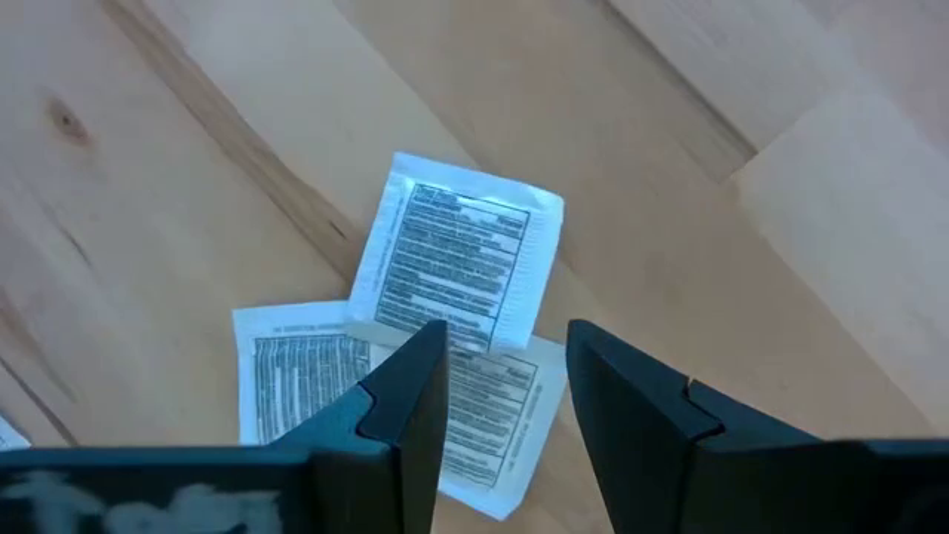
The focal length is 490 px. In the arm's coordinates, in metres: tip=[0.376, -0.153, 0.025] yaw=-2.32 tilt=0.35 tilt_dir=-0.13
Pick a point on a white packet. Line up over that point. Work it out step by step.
White packet: pixel (460, 252)
Spot straight below the gripper: (527, 328)
Error right in the image ≈ -0.020 m
Error up in the image ≈ 0.020 m
Image right, in the arm's axes = (cos(yaw), sin(yaw)) = (cos(-2.32), sin(-2.32)) = (-0.681, -0.732)
Image up, in the arm's axes = (-sin(yaw), cos(yaw)) = (0.732, -0.681)
Move = error right · image right + error up · image up = -0.020 · (-0.681, -0.732) + 0.020 · (0.732, -0.681) = (0.028, 0.001) m
Target = tip + move = (0.376, -0.153) + (0.028, 0.001) = (0.404, -0.152) m
Length of the move = √(0.028² + 0.001²) = 0.028 m
Lined up before the move (within 0.02 m)? 0.028 ≥ 0.02, so no
